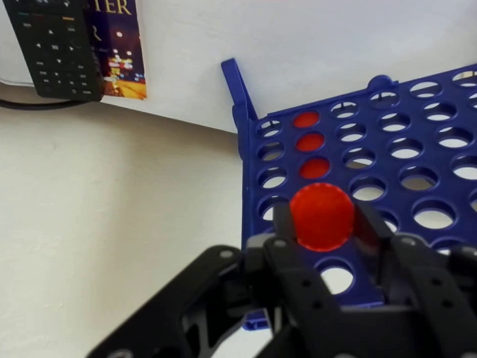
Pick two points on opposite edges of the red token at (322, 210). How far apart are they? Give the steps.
True size ≈ 3.0 cm
Edge pixels: (316, 183), (331, 250)
Size in the image = sqrt((331 - 316)^2 + (250 - 183)^2) = 69 px
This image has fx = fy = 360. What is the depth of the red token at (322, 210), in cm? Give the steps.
Depth = focal length * true size / size in the image = 360 * 3.0 / 69 = 15.7 cm
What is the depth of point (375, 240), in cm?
13.8
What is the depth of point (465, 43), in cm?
34.3
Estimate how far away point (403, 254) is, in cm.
11.7
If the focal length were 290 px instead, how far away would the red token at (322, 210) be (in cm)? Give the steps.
Depth = focal length * true size / size in the image = 290 * 3.0 / 69 = 12.6 cm
